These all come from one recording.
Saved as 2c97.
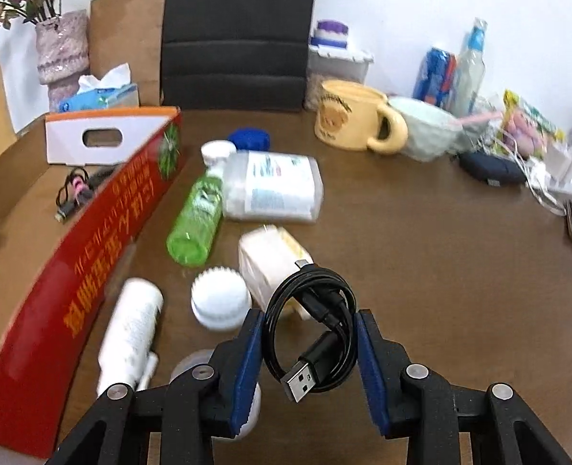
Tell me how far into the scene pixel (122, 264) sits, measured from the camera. About 20.9 cm.
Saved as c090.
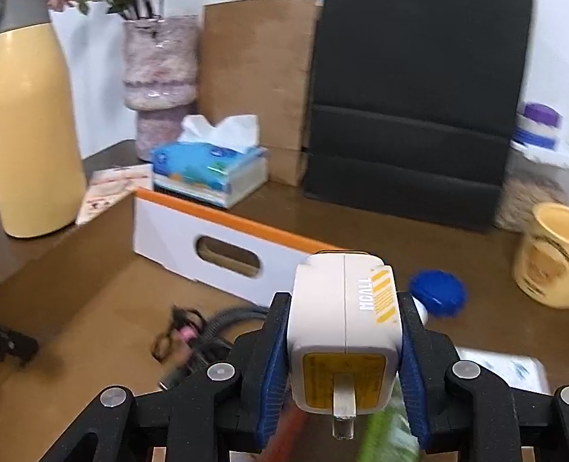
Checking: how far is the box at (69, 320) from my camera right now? The camera is 27.8 cm from the box at (69, 320).
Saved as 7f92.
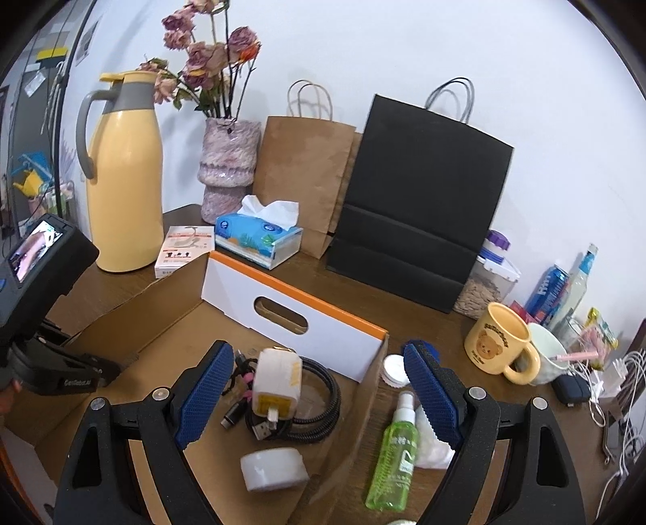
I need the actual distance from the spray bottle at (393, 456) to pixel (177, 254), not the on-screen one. ~38.6 cm
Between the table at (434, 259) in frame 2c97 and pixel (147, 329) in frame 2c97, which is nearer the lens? Going with pixel (147, 329) in frame 2c97.
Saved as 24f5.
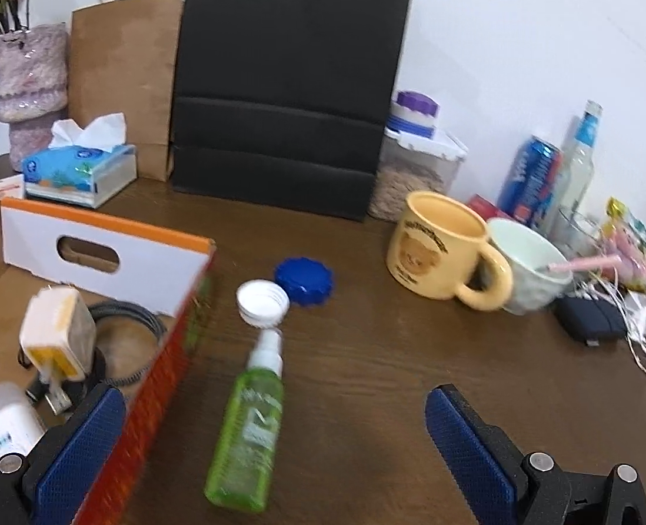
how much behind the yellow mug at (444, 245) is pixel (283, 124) Approximately 6.9 cm.
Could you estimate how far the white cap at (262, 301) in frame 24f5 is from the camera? Approximately 28.1 cm.
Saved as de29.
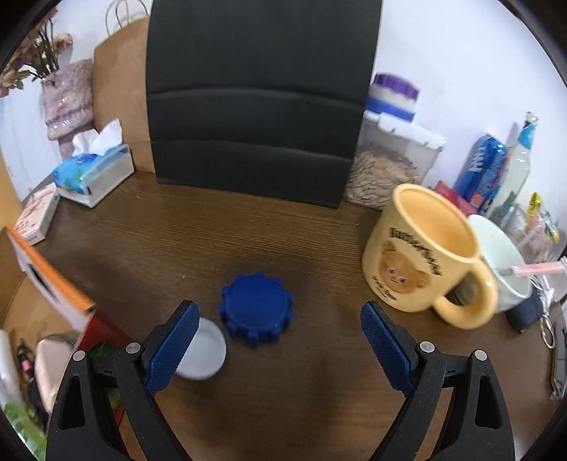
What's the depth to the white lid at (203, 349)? Around 11.6 cm.
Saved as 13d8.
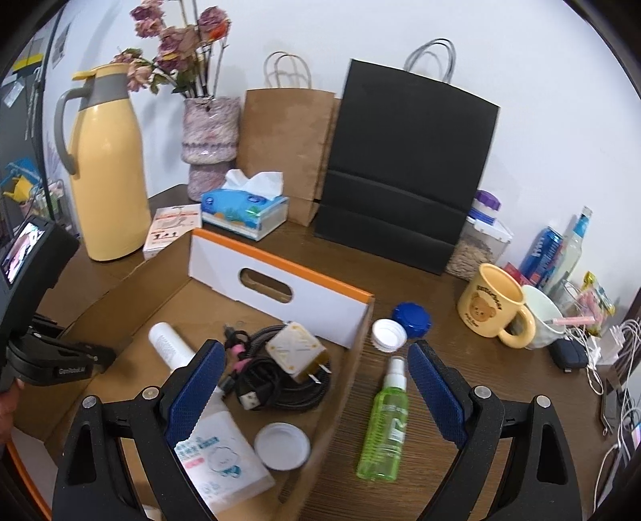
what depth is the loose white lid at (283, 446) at Maybe 16.0 cm.
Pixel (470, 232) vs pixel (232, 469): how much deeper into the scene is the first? I'd say 25.4 cm.
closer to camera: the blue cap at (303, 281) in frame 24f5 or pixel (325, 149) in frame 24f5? Pretty sure it's the blue cap at (303, 281) in frame 24f5.
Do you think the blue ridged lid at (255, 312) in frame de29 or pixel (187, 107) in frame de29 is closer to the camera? That's the blue ridged lid at (255, 312) in frame de29.
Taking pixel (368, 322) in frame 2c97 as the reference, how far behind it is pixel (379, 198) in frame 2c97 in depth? Approximately 20.0 cm.
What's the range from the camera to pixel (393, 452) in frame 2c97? It's roughly 12.2 cm from the lens.
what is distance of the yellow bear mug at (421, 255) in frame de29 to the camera 12.8 cm, roughly.
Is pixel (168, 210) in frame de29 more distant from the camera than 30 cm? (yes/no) no
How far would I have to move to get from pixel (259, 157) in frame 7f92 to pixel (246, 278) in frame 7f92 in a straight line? Close to 33.9 cm.
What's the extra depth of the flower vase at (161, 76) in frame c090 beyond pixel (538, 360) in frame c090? The flower vase at (161, 76) in frame c090 is farther by 26.3 cm.
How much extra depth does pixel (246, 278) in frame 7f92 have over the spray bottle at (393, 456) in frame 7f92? 10.9 cm more distance.
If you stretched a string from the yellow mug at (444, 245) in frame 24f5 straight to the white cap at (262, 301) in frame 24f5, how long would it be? They're about 17.2 cm apart.
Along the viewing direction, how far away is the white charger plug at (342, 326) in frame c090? Close to 9.6 cm.
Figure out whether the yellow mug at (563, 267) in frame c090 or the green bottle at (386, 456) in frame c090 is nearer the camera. Going with the green bottle.
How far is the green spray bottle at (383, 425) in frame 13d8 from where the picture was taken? I'd say 16.7 cm.
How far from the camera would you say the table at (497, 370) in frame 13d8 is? 25.0 cm, roughly.
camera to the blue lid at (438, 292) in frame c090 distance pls It's about 29.8 cm away.
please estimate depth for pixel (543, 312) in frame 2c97 Depth: 19.5 cm.
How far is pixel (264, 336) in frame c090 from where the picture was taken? I'd say 9.5 cm.
